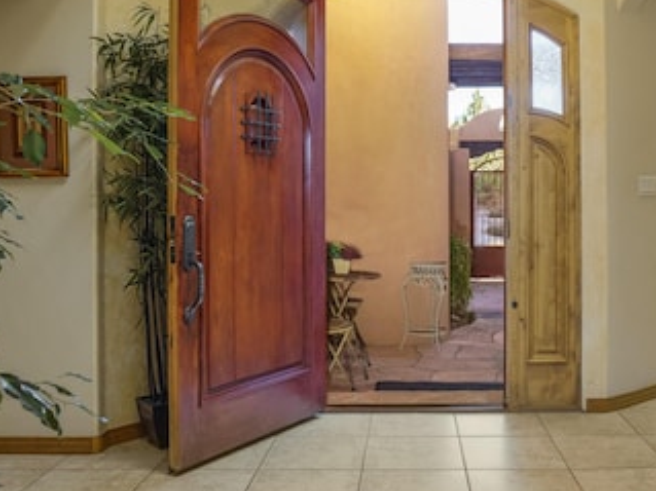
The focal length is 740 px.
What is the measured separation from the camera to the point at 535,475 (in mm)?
3273

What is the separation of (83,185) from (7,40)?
0.81 m

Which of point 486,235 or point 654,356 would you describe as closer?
point 654,356

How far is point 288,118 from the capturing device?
3.95m

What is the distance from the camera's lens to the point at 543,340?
423cm

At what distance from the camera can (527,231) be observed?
165 inches

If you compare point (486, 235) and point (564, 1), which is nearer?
point (564, 1)

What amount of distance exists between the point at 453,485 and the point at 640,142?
235cm

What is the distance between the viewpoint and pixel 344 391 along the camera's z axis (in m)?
4.86

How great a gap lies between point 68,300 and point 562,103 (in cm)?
283

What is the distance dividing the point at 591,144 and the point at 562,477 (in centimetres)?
187

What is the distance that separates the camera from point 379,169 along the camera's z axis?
21.2ft

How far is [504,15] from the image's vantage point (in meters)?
4.11

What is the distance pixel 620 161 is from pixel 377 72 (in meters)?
2.80

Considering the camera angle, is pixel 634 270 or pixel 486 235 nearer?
pixel 634 270

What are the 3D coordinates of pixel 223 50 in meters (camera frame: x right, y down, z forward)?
(-0.49, -0.92, 3.53)

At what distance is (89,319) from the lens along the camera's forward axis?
3.80m

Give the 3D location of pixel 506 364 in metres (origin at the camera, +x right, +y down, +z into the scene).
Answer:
(1.04, 0.69, 4.27)

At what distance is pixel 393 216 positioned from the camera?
6451mm

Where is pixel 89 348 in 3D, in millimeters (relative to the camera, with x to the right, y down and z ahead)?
(-1138, 488, 3813)

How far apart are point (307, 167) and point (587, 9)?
183cm
